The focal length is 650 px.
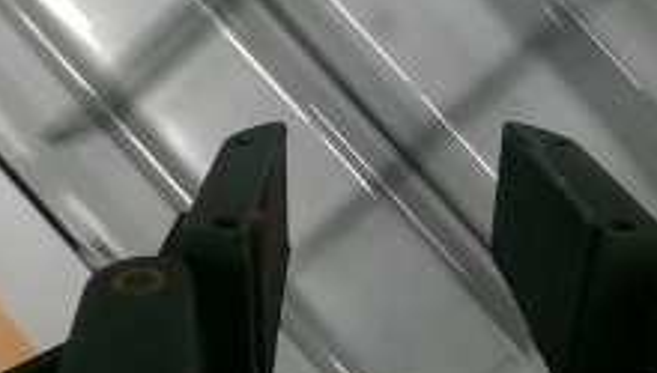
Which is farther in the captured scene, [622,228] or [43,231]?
[43,231]

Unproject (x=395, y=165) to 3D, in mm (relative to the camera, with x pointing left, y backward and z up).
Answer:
(-17, -165, 5)

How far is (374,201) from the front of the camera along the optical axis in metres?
0.17

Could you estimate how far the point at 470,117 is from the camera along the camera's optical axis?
0.16 m

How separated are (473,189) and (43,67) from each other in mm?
116

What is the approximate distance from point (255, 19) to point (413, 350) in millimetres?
95

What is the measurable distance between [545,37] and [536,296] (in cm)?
9.2

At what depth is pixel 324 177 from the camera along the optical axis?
0.549 feet

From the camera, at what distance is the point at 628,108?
159 mm

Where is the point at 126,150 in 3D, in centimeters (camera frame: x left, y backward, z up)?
(5.3, -17.1, 1.0)

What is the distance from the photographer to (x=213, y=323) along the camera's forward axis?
0.07 m

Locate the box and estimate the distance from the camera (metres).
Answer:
[422,19], 0.160 metres

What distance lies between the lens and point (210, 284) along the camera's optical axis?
0.242ft

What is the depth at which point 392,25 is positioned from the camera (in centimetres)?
16.1

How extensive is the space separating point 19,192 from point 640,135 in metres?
0.16

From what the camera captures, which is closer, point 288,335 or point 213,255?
point 213,255

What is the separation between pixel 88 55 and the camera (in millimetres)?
169
